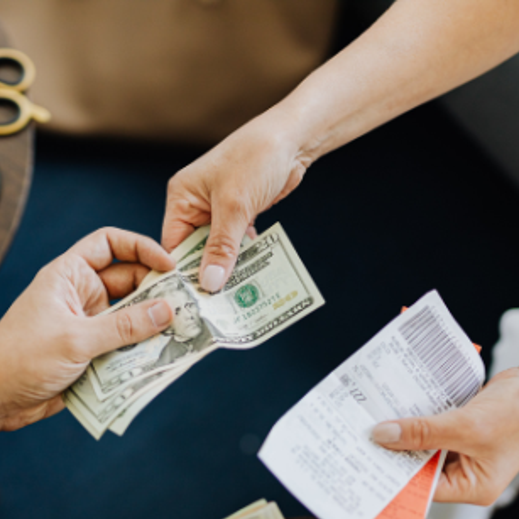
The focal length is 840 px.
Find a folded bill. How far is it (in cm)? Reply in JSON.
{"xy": [196, 325], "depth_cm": 51.0}
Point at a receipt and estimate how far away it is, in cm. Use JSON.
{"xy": [366, 401], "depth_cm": 48.9}
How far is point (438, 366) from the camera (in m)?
0.497
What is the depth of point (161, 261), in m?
0.523
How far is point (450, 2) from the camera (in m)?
0.549
